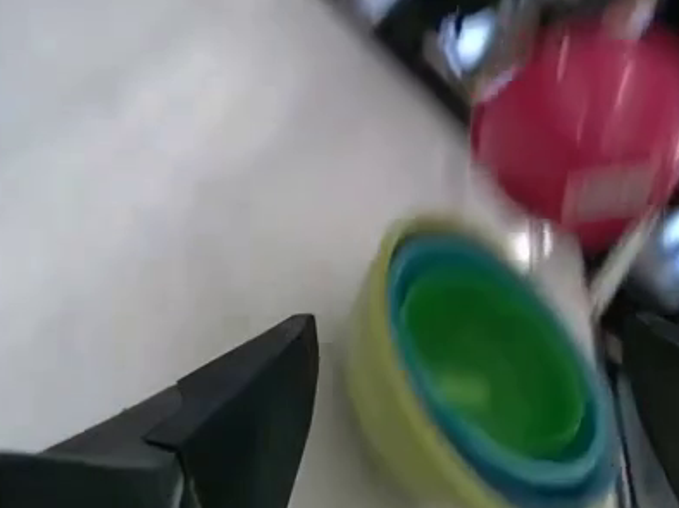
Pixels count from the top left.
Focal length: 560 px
Operator: gripper has to go left to reach the blue bowl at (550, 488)? Return a boolean.
Robot: false
Operator: How much approach distance remains between the fingertips and the blue bowl in centimeters? Round it. Answer in a sentence.
Robot: The forward distance from the fingertips along the tool axis to the blue bowl is 11 centimetres.
